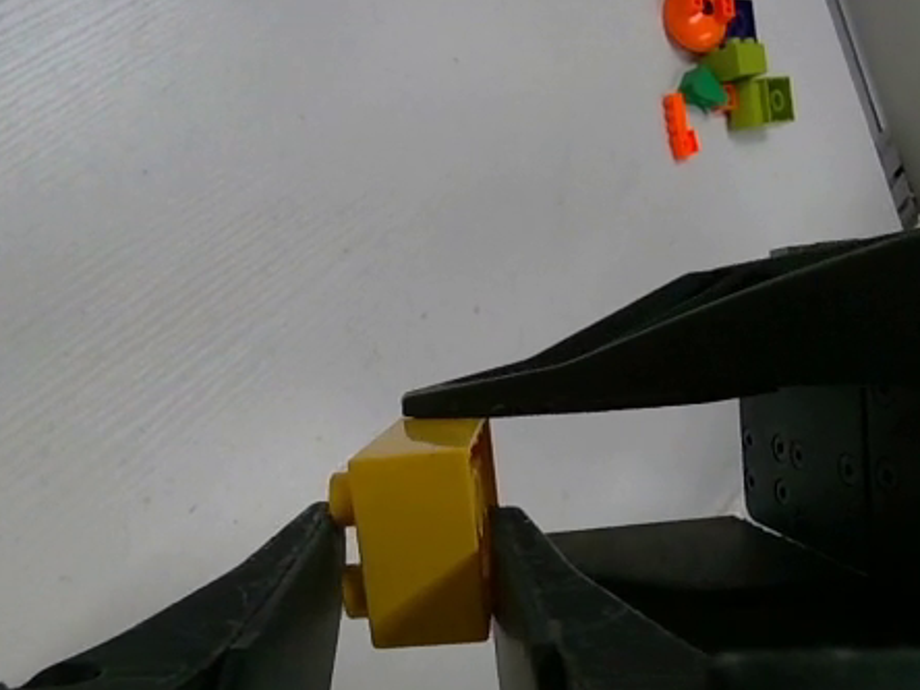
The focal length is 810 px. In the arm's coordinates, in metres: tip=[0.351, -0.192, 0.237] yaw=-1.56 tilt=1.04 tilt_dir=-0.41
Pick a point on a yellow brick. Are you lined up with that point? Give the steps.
Yellow brick: at (427, 525)
Spot straight below the gripper: (122, 479)
Error right in the picture ≈ -0.011 m (as if seen from straight overhead; perspective puts the point's pixel right of the landing spot)
Error up in the picture ≈ 0.001 m
Picture right, in the arm's axes = (cos(yaw), sin(yaw)) = (cos(-1.56), sin(-1.56)) = (0.011, -1.000)
Picture up, in the arm's axes = (-sin(yaw), cos(yaw)) = (1.000, 0.011)
Move = error right × picture right + error up × picture up = -0.011 × (0.011, -1.000) + 0.001 × (1.000, 0.011) = (0.001, 0.011) m
Goal = tip + move = (0.351, -0.192) + (0.001, 0.011) = (0.352, -0.181) m
Length of the move = √(0.001² + 0.011²) = 0.011 m
Lined up (within 0.02 m)? 0.011 < 0.02, so yes
